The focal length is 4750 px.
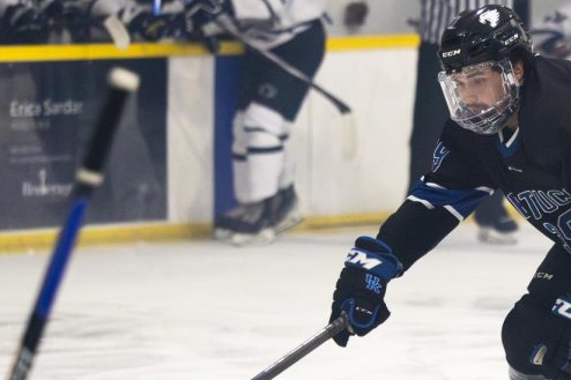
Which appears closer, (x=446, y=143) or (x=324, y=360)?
(x=446, y=143)

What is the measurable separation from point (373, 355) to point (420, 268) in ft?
14.1

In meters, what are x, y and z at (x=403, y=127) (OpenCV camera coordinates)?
(0.54, -0.28, 21.52)

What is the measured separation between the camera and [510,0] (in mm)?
20717

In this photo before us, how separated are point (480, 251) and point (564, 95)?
10.8 metres

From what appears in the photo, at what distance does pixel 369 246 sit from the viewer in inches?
360

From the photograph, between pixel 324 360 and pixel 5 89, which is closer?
pixel 324 360

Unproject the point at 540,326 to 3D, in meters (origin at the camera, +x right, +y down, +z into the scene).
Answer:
(0.49, 0.26, 9.09)

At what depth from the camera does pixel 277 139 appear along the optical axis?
784 inches

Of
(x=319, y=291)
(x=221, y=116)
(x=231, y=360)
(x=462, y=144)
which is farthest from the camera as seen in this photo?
(x=221, y=116)

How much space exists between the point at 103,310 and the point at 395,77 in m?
6.08

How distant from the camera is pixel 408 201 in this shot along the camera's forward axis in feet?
30.5

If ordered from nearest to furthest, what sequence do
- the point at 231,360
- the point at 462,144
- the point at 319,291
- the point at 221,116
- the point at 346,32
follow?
the point at 462,144 → the point at 231,360 → the point at 319,291 → the point at 221,116 → the point at 346,32

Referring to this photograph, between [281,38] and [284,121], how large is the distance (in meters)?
0.39

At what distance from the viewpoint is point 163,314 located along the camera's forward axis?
15414 mm

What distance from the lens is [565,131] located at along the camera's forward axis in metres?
8.73

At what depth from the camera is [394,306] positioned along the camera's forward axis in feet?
52.1

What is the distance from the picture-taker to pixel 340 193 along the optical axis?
21.2m

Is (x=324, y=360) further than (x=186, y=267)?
No

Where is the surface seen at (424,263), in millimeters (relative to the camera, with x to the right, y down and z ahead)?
(538, 286, 18387)

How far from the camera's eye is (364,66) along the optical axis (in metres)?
21.3

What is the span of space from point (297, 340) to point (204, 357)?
877mm

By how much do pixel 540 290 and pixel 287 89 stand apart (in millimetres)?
10854
